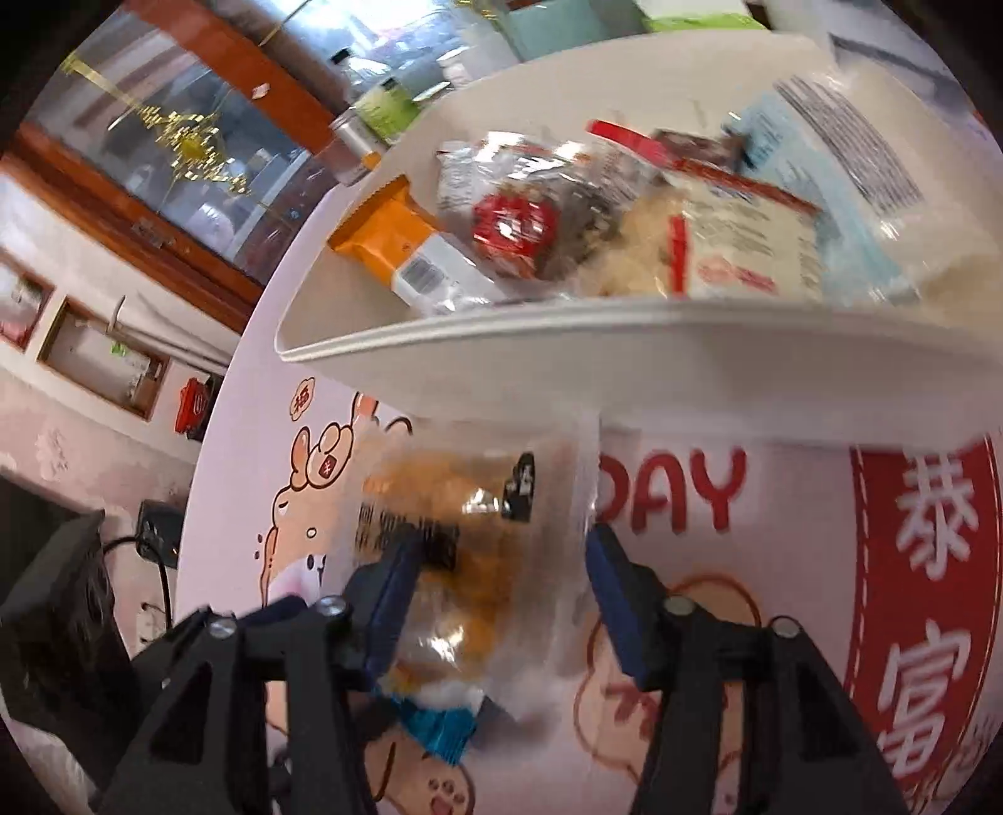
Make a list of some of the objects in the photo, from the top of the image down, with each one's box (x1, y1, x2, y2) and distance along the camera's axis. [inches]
1. clear plastic snack bag: [573, 122, 825, 302], 3.9 in
2. clear plastic snack bag: [438, 132, 617, 298], 6.2 in
3. orange snack packet: [328, 176, 438, 287], 6.4 in
4. red wrapped candy: [473, 185, 559, 279], 6.3 in
5. clear plastic snack bag: [324, 418, 598, 715], 4.7 in
6. blue candy wrapper: [391, 696, 476, 766], 4.6 in

